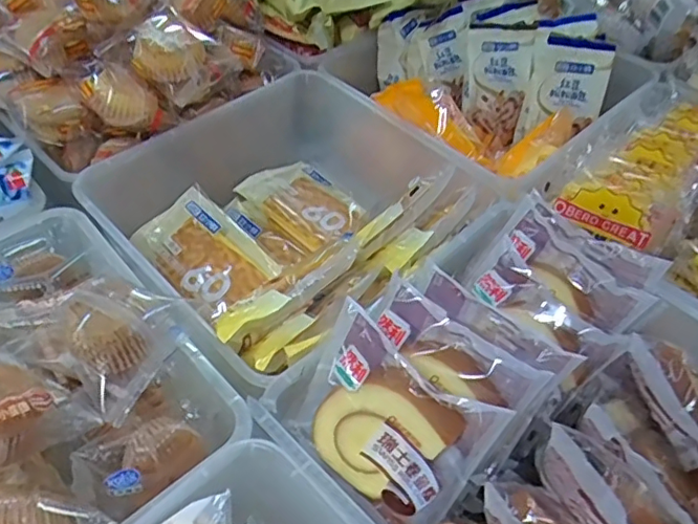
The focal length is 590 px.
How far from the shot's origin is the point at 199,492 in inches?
13.81

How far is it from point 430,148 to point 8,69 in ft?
1.20

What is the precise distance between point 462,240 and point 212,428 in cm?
24.2

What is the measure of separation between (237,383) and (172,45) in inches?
10.95

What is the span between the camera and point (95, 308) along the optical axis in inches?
14.30

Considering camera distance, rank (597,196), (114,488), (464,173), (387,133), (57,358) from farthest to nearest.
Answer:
(387,133) > (464,173) > (597,196) > (57,358) > (114,488)

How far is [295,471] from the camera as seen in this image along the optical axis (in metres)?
0.36

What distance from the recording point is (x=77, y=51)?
0.50 meters

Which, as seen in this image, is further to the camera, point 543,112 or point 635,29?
point 543,112

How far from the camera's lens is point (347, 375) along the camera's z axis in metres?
0.38

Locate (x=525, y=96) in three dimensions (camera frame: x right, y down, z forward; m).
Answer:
(0.166, -0.156, 0.555)

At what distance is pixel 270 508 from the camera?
0.35 metres

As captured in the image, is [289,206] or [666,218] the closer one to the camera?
[666,218]

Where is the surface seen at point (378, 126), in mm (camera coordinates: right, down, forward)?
(29, -130, 562)

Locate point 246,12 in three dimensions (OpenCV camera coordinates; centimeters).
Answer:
(-9.8, -23.9, 56.4)

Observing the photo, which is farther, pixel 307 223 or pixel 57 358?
pixel 307 223

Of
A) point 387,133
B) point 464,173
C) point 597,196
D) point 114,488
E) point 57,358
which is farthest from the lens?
point 387,133

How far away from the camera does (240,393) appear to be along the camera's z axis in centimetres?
39.6

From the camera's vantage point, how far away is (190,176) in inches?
22.46

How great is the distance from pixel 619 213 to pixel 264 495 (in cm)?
33.1

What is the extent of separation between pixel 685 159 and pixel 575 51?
0.398 ft

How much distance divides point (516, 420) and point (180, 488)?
0.20 m

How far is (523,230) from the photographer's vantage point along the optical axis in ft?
1.42
